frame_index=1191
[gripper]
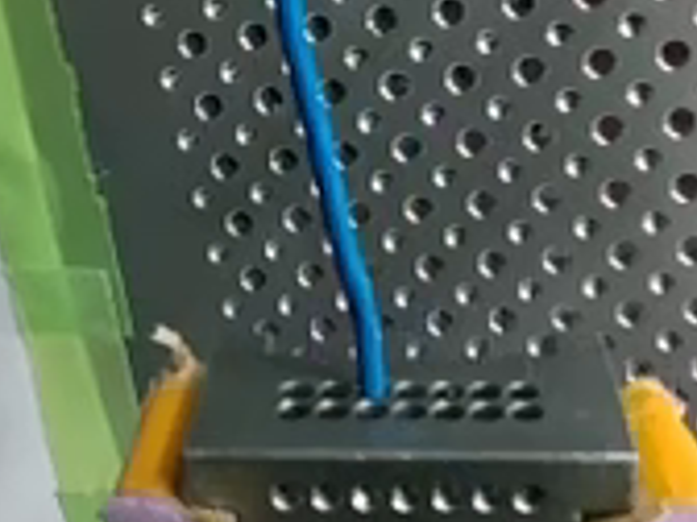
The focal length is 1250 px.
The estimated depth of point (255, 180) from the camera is 39.1 centimeters.
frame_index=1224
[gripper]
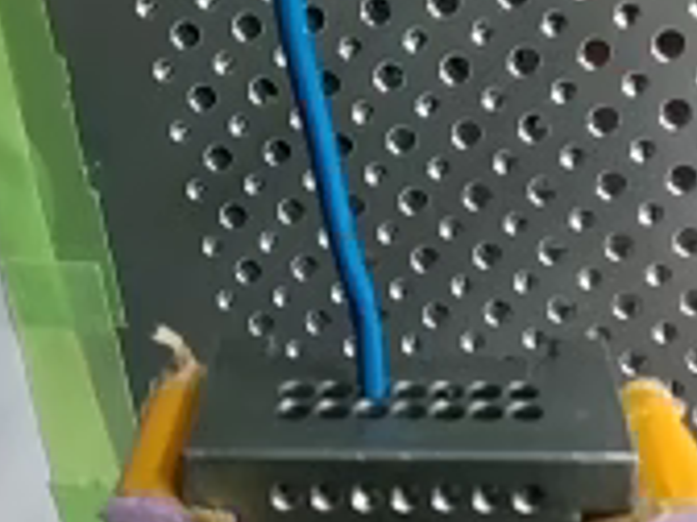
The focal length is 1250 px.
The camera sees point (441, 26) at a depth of 35.2 centimeters.
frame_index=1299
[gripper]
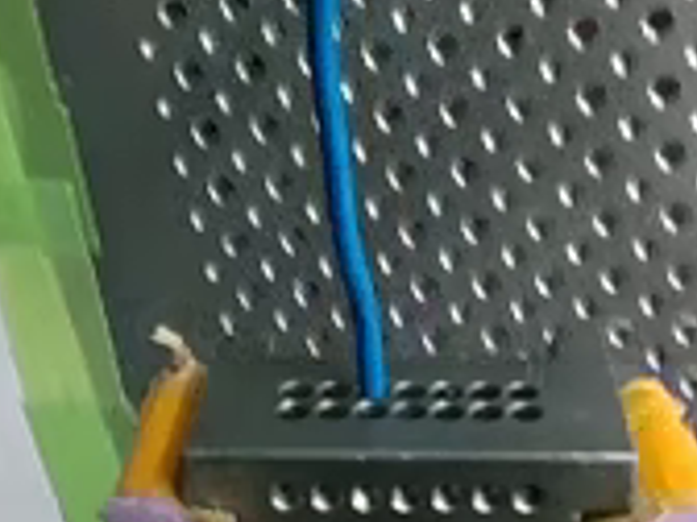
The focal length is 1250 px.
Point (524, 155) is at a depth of 36.7 centimeters.
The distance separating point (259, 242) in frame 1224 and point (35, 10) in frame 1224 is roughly 9.9 centimeters.
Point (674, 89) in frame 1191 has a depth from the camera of 34.3 centimeters.
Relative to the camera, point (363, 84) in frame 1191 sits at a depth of 36.7 centimeters.
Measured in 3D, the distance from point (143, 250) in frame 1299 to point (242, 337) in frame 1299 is 4.4 centimeters.
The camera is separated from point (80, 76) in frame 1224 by 39.0 centimeters.
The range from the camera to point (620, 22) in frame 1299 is 33.8 centimeters.
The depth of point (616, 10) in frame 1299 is 33.6 centimeters.
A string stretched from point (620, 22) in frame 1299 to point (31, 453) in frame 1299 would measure 27.6 centimeters.
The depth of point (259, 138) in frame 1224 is 38.3 centimeters.
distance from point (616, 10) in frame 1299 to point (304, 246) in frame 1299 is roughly 12.6 centimeters
